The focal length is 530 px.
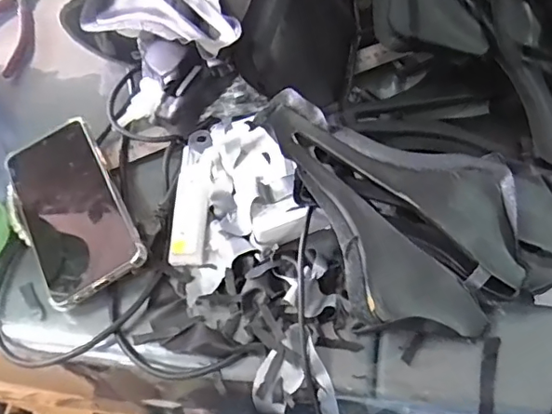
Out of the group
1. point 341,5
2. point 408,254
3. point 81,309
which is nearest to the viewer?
point 408,254

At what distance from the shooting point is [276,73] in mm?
475

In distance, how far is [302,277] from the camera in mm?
402

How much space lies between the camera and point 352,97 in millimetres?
514

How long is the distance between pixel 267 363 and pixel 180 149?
0.694 ft

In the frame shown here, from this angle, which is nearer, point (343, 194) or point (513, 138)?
point (343, 194)

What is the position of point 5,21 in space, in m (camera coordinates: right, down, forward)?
(-0.300, -0.209, 0.654)

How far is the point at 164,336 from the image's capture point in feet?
1.373

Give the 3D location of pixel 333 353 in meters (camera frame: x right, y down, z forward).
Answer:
(0.044, 0.110, 0.394)

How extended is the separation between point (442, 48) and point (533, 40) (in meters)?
0.086

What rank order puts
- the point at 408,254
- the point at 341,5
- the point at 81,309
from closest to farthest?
the point at 408,254 < the point at 81,309 < the point at 341,5

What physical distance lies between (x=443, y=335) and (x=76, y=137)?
354 millimetres

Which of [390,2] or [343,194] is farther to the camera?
[390,2]

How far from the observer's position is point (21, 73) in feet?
1.981

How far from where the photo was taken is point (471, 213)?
389 millimetres

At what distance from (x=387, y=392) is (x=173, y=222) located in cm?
21.9

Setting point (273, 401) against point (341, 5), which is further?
point (341, 5)

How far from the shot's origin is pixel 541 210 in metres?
0.401

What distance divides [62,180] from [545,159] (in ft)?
1.382

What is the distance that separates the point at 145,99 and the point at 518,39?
359mm

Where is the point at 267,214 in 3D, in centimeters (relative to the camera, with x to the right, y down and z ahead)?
(-0.5, 0.6, 43.8)

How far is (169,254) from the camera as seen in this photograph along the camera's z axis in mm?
446

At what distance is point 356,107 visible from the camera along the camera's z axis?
49.5 cm
